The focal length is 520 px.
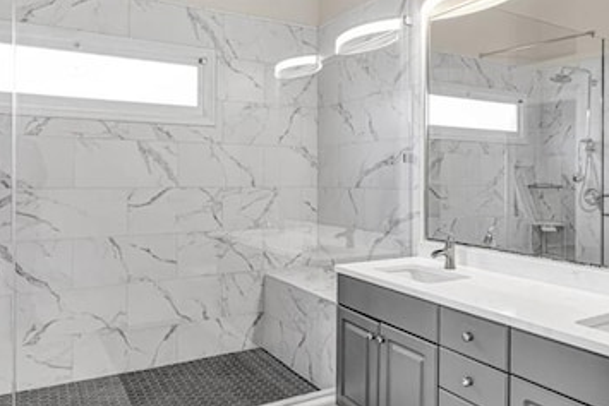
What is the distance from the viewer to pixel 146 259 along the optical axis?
313 cm

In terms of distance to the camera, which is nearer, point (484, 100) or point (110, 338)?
point (484, 100)

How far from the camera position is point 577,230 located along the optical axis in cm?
206

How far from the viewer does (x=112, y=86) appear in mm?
3053

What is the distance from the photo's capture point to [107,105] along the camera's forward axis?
10.00 ft

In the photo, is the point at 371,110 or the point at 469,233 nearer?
the point at 469,233

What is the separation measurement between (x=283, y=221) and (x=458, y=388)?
1.84 metres

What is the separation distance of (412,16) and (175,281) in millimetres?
2094

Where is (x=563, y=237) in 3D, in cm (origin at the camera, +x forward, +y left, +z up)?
(211, -108, -14)

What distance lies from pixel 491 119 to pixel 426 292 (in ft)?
3.42

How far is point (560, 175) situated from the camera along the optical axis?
7.15 ft

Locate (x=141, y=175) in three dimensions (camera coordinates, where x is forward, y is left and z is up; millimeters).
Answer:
(3130, 963, 166)

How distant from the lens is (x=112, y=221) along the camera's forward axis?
3049 mm

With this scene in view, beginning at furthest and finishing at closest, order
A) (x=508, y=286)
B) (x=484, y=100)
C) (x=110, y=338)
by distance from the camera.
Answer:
(x=110, y=338), (x=484, y=100), (x=508, y=286)

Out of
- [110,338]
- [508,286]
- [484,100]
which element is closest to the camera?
[508,286]

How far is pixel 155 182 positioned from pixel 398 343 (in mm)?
1803

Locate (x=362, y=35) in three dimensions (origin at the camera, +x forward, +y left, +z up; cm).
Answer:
(325, -37, 106)

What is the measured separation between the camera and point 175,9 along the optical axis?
326 centimetres

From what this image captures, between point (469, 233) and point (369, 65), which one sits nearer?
point (469, 233)

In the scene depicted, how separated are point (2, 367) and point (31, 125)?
126cm

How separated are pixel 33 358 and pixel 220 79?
190cm

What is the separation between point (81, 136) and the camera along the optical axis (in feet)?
9.75

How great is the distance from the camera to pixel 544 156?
7.37 ft
